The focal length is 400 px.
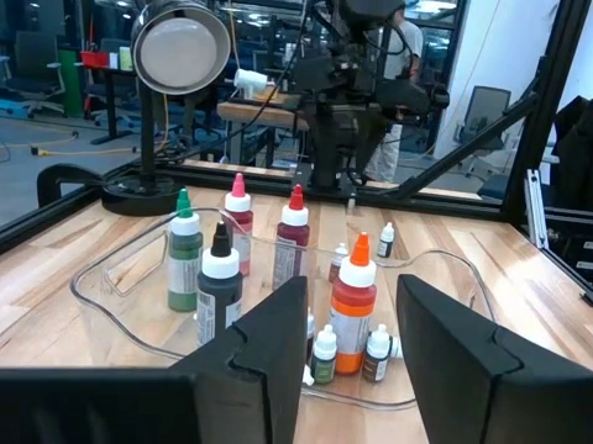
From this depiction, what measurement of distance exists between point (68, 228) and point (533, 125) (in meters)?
0.777

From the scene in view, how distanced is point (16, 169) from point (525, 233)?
3686mm

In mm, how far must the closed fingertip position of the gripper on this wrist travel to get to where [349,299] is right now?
207

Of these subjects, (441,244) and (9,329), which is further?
(441,244)

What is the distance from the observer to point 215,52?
1.790ft

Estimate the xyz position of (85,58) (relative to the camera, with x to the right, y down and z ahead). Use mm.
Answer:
(-1968, -1535, 3858)

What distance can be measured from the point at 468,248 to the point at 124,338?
1.674 ft

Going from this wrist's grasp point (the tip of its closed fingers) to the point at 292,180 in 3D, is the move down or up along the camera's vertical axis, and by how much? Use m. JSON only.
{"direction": "up", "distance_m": 0.103}

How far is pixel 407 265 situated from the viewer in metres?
0.546

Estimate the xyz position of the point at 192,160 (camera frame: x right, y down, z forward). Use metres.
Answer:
(-0.223, -0.131, 0.877)

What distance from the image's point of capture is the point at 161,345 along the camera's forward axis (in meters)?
0.354

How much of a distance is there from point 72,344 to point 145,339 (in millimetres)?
57

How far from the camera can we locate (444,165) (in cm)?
77.6

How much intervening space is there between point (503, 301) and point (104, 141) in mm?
4463

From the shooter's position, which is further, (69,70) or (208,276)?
(69,70)

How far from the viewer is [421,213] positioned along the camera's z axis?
764 millimetres

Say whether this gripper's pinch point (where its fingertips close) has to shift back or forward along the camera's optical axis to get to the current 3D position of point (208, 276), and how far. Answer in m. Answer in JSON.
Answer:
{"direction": "forward", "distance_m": 0.158}

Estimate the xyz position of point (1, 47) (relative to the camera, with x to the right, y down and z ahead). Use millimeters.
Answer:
(-2870, -1707, 4063)

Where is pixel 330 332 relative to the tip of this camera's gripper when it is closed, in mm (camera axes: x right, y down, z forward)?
(11, 68, 208)

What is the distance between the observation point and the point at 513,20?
3.979m

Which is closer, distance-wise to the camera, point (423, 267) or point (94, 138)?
point (423, 267)

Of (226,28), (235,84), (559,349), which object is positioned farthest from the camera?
(235,84)

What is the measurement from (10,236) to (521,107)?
0.810 m

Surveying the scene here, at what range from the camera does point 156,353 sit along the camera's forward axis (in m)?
0.344

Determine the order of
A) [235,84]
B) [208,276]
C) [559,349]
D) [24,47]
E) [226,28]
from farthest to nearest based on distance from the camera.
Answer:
[24,47] → [235,84] → [226,28] → [559,349] → [208,276]

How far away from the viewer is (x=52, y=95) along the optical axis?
13.645ft

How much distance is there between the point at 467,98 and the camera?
14.125 feet
